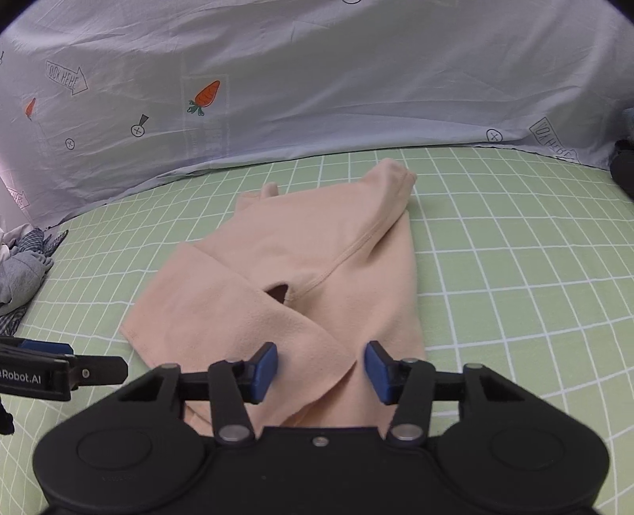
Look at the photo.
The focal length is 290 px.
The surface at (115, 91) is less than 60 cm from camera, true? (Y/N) Y.
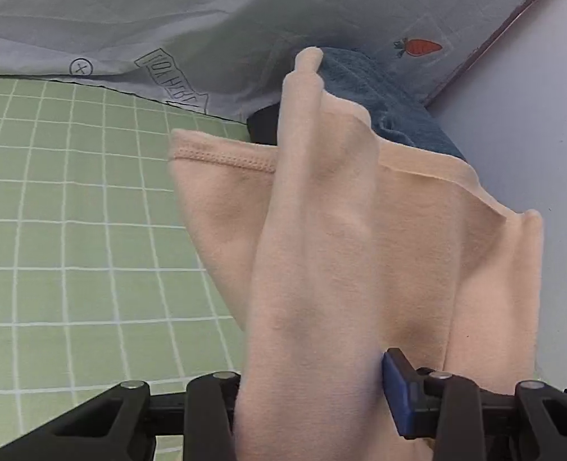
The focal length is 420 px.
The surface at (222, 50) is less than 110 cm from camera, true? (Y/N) Y.
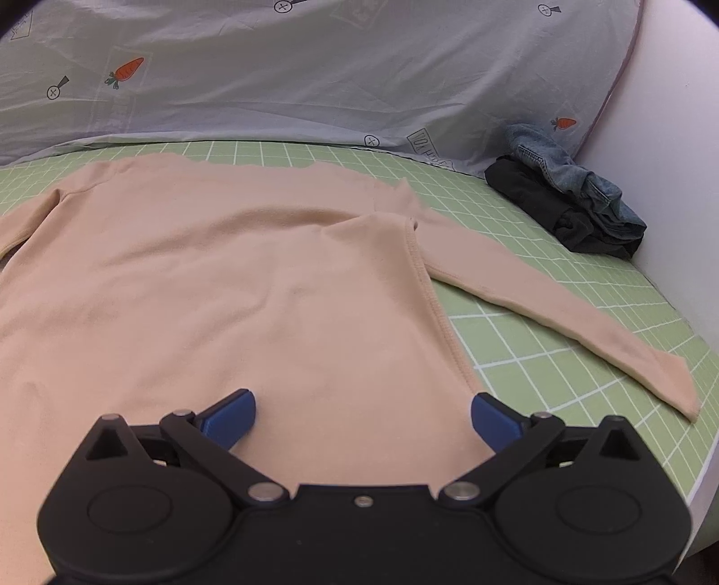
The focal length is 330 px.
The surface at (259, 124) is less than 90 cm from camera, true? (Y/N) Y.
